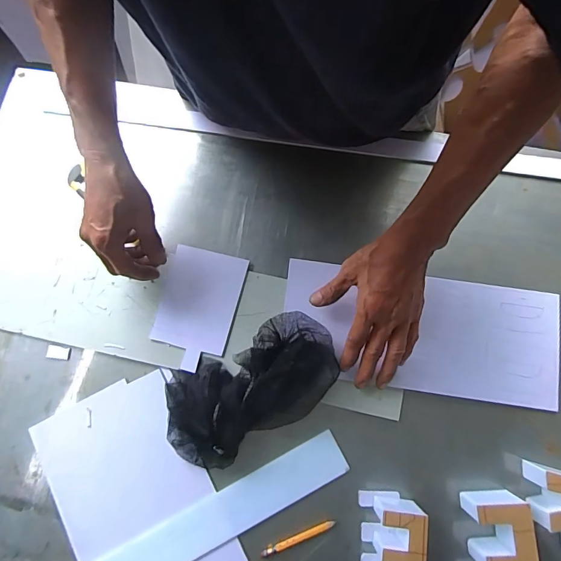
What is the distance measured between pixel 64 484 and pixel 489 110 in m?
0.591

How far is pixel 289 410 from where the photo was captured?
43.1cm

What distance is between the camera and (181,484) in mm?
456

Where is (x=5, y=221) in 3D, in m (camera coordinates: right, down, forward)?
(-0.374, -0.080, 0.527)

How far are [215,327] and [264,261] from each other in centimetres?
10.5

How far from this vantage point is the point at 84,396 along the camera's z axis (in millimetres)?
467

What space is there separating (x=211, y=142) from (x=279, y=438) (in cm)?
39.8

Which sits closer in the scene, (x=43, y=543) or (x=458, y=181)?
(x=458, y=181)

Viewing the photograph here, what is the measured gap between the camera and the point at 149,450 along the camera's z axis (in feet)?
1.528

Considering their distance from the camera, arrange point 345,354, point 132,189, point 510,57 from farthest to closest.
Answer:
point 345,354 → point 132,189 → point 510,57

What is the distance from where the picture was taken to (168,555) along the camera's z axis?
1.436 feet

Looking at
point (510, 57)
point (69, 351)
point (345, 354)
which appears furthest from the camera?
point (69, 351)

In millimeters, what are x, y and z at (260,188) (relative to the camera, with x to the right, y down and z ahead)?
(-27, -123, 518)

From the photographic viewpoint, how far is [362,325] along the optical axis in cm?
41.2

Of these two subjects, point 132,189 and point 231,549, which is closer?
point 132,189

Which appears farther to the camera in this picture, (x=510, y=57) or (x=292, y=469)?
(x=292, y=469)

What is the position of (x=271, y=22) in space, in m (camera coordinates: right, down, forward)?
(-0.006, -0.162, 0.244)

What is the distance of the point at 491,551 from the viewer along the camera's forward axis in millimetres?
412

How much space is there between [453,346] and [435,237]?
15.2cm

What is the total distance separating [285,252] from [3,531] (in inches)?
18.26

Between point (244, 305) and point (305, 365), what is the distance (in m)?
0.109

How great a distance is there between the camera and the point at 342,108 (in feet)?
1.053

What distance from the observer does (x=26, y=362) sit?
0.484 meters
